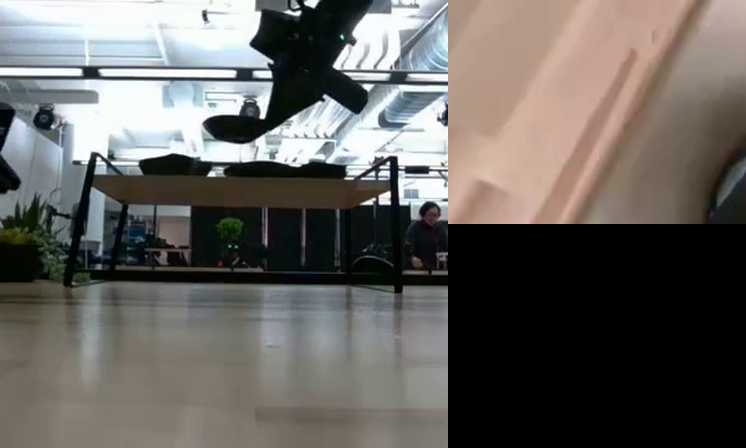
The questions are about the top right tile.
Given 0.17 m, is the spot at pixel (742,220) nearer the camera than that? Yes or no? Yes
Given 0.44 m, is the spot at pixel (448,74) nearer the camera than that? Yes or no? Yes
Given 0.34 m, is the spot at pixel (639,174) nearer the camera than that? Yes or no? Yes
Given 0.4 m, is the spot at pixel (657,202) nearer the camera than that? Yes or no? Yes
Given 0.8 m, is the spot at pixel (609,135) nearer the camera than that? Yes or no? Yes
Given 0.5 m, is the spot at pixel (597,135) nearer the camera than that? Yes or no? Yes
